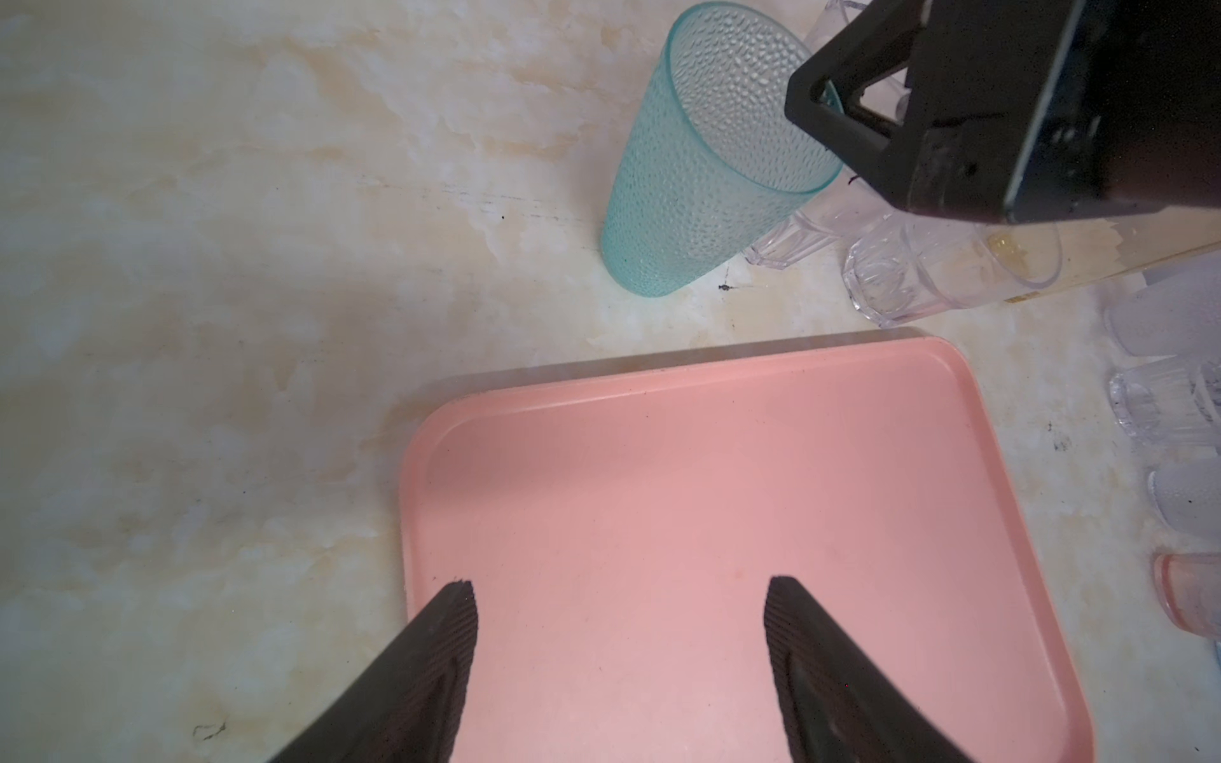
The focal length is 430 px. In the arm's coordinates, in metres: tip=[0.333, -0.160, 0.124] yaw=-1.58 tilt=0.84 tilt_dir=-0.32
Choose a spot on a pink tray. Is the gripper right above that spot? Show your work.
Pink tray: at (620, 501)
Going straight down, the gripper lands at: (534, 561)
Gap right in the image: about 0.042 m
Gap up in the image: about 0.024 m
Image right, in the arm's axes = (cos(yaw), sin(yaw)) = (cos(-1.58), sin(-1.58)) = (-0.009, -1.000)
Image up, in the arm's axes = (-sin(yaw), cos(yaw)) = (1.000, -0.009)
Move = gap right * image right + gap up * image up = 0.042 * (-0.009, -1.000) + 0.024 * (1.000, -0.009) = (0.024, -0.042) m
Target = tip + move = (0.333, -0.160) + (0.024, -0.042) = (0.357, -0.202) m
Length of the move = sqrt(0.024^2 + (-0.042)^2) = 0.048 m
Lined up (within 0.02 m)? 0.048 >= 0.02, so no
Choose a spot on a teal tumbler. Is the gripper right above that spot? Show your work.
Teal tumbler: at (718, 165)
Going straight down, the gripper lands at: (534, 561)
Gap right in the image: about 0.038 m
Gap up in the image: about 0.124 m
Image right, in the arm's axes = (cos(yaw), sin(yaw)) = (cos(-1.58), sin(-1.58)) = (-0.009, -1.000)
Image up, in the arm's axes = (-sin(yaw), cos(yaw)) = (1.000, -0.009)
Move = gap right * image right + gap up * image up = 0.038 * (-0.009, -1.000) + 0.124 * (1.000, -0.009) = (0.124, -0.039) m
Target = tip + move = (0.333, -0.160) + (0.124, -0.039) = (0.457, -0.199) m
Length of the move = sqrt(0.124^2 + (-0.039)^2) = 0.130 m
Lined up (within 0.02 m)? 0.130 >= 0.02, so no
